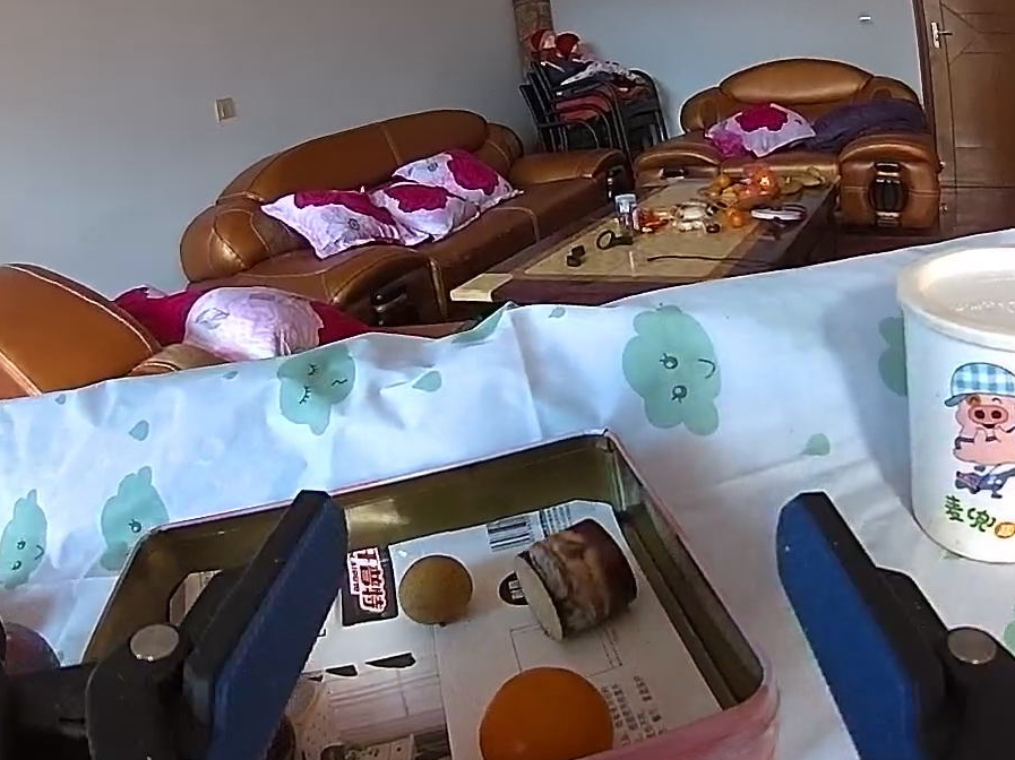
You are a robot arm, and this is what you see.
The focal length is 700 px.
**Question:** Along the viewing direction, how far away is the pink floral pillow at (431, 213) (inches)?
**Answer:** 108.1 in

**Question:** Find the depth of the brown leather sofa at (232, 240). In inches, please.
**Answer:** 94.2 in

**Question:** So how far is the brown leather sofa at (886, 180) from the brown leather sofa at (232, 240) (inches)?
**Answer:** 111.3 in

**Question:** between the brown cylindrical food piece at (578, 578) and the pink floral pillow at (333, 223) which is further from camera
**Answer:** the pink floral pillow

